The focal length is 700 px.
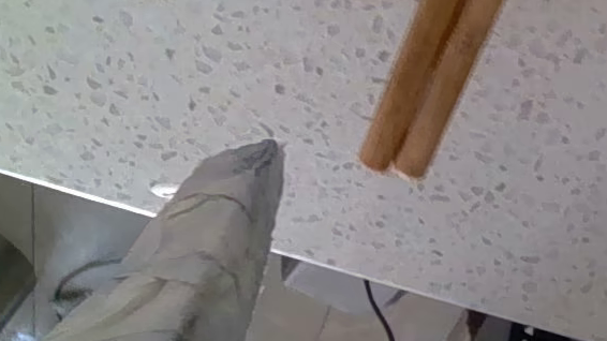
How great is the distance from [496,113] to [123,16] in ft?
0.32

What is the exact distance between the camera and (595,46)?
16.8 cm

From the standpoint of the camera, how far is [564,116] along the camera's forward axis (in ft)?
0.59

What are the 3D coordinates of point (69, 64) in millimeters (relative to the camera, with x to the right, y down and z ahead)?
(-59, -27, 202)

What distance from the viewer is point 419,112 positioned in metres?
0.14

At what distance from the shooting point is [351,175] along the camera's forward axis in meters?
0.21

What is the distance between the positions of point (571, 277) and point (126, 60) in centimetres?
14.5

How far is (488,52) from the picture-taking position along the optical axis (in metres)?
0.17

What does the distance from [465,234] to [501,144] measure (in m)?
0.04

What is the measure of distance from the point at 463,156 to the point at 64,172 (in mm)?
118

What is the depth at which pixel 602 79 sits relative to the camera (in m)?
0.17

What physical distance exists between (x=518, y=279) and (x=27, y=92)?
15.2 centimetres

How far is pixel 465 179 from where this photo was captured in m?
0.20

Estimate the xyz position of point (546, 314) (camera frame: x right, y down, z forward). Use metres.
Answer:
(0.082, 0.049, 0.225)

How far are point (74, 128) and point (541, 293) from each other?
14.9 centimetres

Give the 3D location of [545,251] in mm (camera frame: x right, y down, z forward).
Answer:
(76, 25, 209)

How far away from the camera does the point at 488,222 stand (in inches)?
8.14

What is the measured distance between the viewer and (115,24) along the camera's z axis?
19.2 cm
